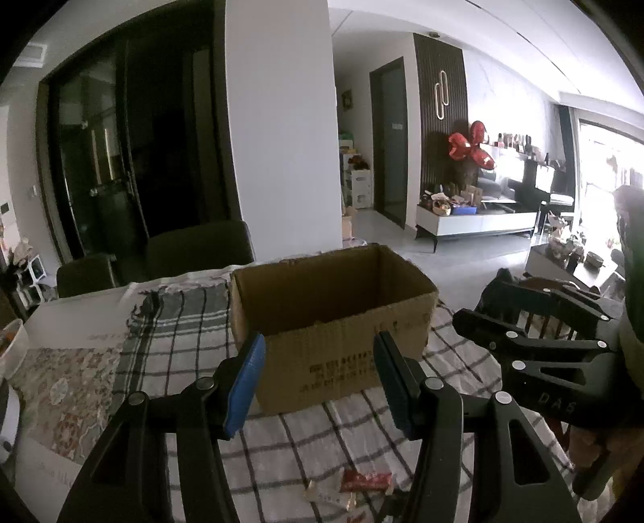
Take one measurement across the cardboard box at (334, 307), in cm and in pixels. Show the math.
True span ≈ 20.0 cm
Edges: (324, 253), (350, 393)
Span in pixels = √((350 - 324)² + (393 - 253)²) = 142 px
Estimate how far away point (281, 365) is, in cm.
23.9
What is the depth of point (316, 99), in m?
1.111
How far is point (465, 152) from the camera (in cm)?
199.9
